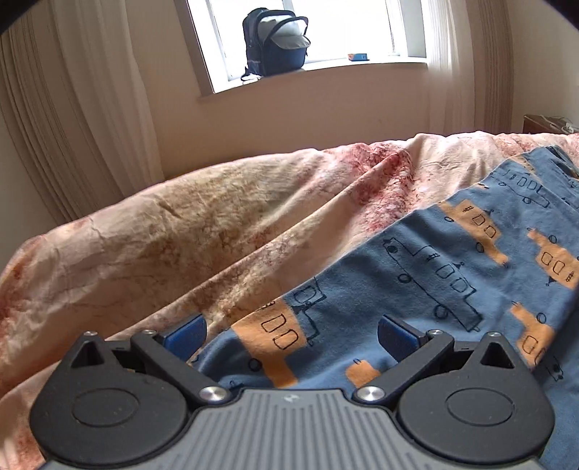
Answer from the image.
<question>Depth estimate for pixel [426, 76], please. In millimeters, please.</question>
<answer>1203 mm.</answer>
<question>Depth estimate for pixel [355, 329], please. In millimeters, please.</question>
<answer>177 mm.</answer>
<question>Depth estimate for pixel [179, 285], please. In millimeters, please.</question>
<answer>225 mm.</answer>
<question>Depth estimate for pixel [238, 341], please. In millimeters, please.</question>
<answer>174 mm.</answer>
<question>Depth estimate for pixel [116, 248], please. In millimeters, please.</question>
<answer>224 mm.</answer>
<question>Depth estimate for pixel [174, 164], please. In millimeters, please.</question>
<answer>1421 mm.</answer>
